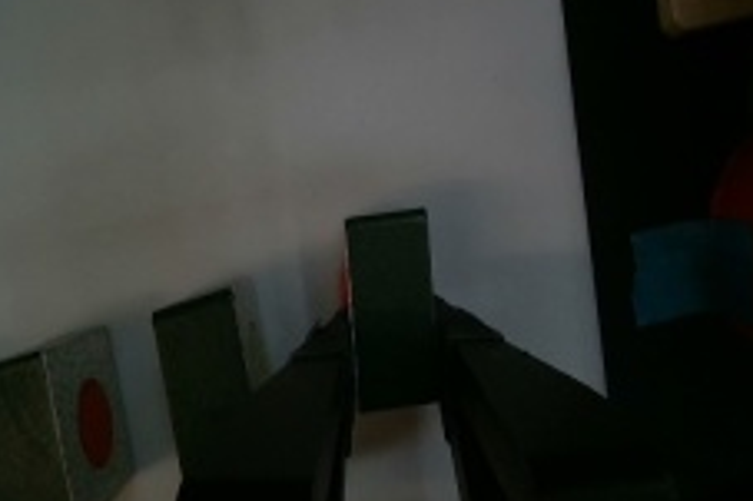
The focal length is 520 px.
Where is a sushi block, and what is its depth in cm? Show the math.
Pixel: (389, 263)
Edges: (351, 314), (434, 308)
Apparent size = sqrt((434 - 351)**2 + (314 - 308)**2) = 83 px
Real size ~ 2.0 cm
Depth = focal length * real size / apparent size = 520 * 2.0 / 83 = 12.5 cm
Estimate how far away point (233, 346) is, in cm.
12.6
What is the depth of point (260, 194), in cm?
15.9
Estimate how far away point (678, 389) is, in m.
0.172
